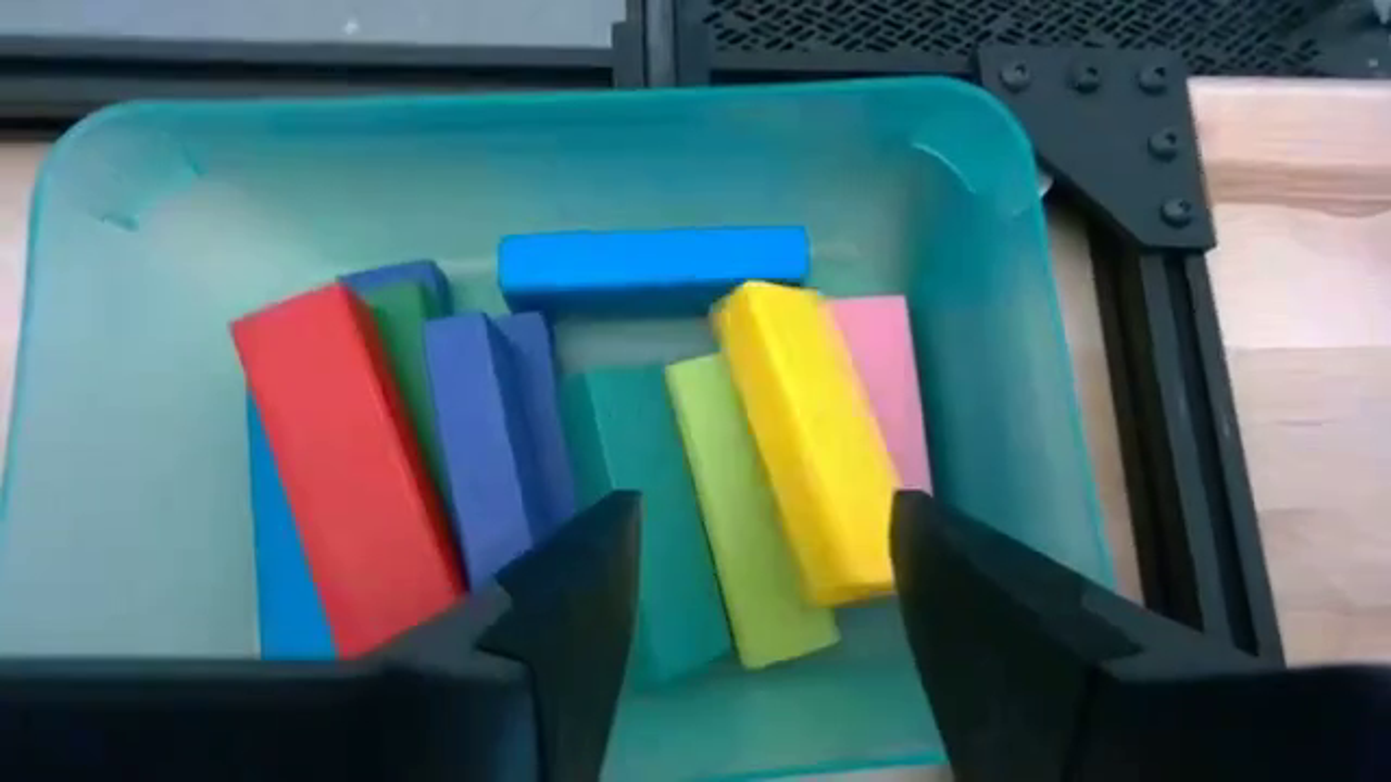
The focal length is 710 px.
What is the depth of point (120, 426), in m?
0.14
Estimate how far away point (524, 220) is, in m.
0.18
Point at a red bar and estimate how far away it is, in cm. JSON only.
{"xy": [344, 465], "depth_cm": 13.9}
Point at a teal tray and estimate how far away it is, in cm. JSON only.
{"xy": [131, 500], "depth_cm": 13.7}
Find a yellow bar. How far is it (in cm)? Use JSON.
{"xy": [809, 437], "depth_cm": 15.6}
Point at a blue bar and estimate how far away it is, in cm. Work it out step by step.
Pixel: (655, 261)
Edge pixels: (501, 279), (807, 268)
Size in the image = sqrt((807 - 501)^2 + (279 - 268)^2) = 306 px
Real size ≈ 7.3 cm
Distance = focal length * real size / size in the image = 710 * 7.3 / 306 = 16.9 cm
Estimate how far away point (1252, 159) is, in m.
0.22
